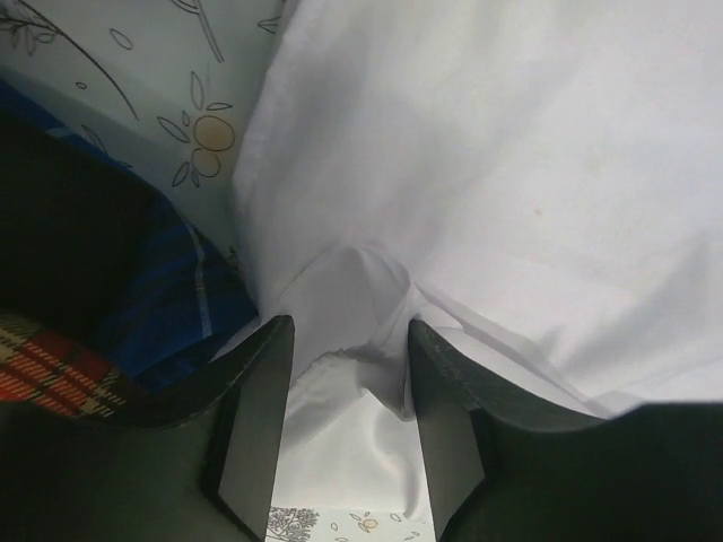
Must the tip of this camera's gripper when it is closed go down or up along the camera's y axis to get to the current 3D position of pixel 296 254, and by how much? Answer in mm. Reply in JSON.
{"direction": "up", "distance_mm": 25}

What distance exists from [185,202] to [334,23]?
0.074 metres

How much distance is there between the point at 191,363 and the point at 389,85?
116mm

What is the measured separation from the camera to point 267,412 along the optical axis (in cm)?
11.0

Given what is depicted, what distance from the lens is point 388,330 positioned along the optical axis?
15.3 centimetres

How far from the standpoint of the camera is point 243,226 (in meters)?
0.151

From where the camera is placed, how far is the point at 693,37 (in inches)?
4.85

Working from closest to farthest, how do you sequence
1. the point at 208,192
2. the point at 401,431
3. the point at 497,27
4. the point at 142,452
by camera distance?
1. the point at 142,452
2. the point at 497,27
3. the point at 208,192
4. the point at 401,431

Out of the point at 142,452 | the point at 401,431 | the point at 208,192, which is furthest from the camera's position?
the point at 401,431

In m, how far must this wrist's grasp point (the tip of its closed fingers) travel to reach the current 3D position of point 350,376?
0.017

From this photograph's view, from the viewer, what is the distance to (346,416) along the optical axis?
0.167 m

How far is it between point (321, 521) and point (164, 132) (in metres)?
0.203

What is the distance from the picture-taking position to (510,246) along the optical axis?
0.508ft

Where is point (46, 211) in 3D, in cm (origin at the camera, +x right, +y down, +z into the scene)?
(-7.4, -1.5, 10.6)

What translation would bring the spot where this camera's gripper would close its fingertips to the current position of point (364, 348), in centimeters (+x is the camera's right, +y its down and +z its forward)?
(0.5, 0.7, 0.0)

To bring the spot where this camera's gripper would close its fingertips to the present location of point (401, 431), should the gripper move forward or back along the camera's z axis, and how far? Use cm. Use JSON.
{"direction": "forward", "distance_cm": 2.5}

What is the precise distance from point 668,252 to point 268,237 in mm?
140

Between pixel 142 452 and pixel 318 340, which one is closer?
pixel 142 452

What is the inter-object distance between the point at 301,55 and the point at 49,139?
0.070 m

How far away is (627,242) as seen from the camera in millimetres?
153

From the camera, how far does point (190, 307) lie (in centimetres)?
14.7

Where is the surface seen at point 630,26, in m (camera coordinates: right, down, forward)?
(0.078, -0.069, 0.122)

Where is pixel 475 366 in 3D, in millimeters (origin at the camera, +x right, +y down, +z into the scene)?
(28, 21, 100)

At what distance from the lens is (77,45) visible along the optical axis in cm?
12.8

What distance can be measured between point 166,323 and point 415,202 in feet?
0.296

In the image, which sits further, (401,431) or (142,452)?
(401,431)
